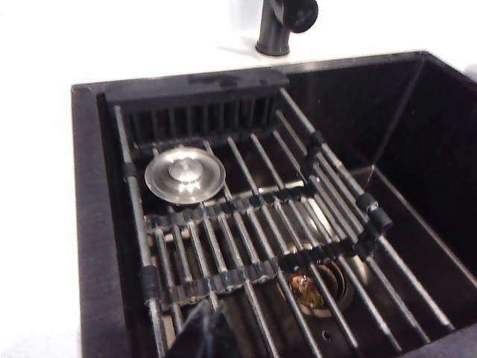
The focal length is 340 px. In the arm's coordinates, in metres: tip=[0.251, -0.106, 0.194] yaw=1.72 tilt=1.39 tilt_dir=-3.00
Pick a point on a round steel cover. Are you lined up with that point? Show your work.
Round steel cover: pixel (182, 175)
Where the gripper would land if it went straight down: below the image
Error right in the image ≈ -0.055 m
Error up in the image ≈ 0.232 m
Image right, in the arm's axes = (cos(yaw), sin(yaw)) = (cos(1.72), sin(1.72)) = (-0.149, 0.989)
Image up, in the arm's axes = (-sin(yaw), cos(yaw)) = (-0.989, -0.149)
Move = error right · image right + error up · image up = -0.055 · (-0.149, 0.989) + 0.232 · (-0.989, -0.149) = (-0.221, -0.089) m
Goal = tip + move = (0.251, -0.106) + (-0.221, -0.089) = (0.030, -0.195) m
Length of the move = √((-0.221)² + (-0.089)²) = 0.238 m
Lined up (within 0.02 m)? 0.238 ≥ 0.02, so no
